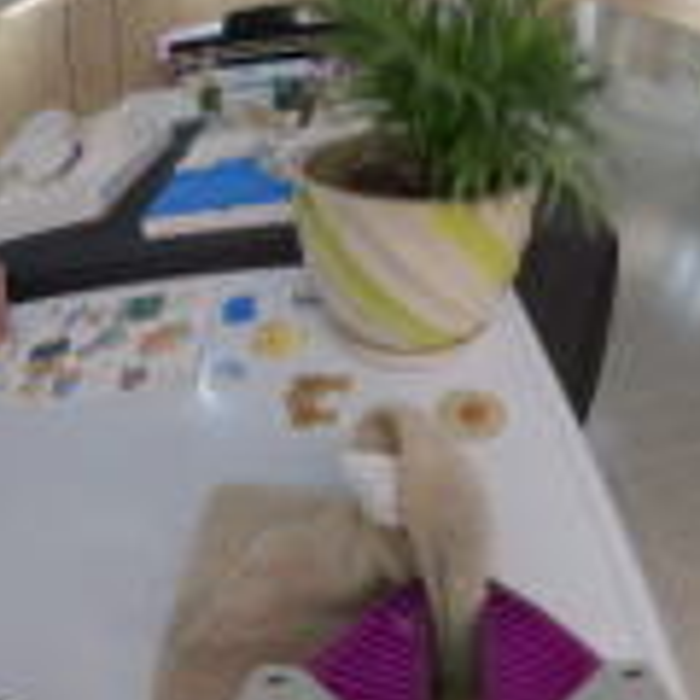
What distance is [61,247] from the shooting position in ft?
2.292

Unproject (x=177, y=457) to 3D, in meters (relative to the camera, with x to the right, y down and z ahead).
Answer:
(-0.127, 0.074, 0.349)

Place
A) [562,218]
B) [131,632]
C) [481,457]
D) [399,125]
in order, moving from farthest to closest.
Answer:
[562,218]
[481,457]
[399,125]
[131,632]

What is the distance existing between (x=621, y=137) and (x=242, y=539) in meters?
4.910

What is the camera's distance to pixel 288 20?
310.5 cm

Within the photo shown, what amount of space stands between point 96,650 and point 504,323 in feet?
1.369

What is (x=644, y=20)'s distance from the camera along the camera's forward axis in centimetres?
399.1

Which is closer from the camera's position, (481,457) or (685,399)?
(481,457)

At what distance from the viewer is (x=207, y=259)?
64.6 cm

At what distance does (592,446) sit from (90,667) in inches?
55.13

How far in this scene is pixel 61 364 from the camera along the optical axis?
0.439 m

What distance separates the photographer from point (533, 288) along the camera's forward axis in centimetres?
65.9

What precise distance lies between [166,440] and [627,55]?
5.961 metres

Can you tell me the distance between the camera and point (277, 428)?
1.200 feet

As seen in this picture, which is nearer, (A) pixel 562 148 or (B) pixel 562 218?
(A) pixel 562 148

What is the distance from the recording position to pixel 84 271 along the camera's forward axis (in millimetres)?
653

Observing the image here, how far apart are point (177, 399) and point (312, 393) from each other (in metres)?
0.111

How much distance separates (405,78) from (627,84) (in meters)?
5.837

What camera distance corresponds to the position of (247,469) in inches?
13.34

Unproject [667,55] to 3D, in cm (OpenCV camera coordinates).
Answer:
(329.6, -345.0, 417.3)

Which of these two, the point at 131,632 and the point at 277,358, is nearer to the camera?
the point at 131,632

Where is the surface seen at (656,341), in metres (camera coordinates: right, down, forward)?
(1.143, -0.050, 1.683)

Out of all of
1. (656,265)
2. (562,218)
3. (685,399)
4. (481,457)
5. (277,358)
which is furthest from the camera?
(656,265)
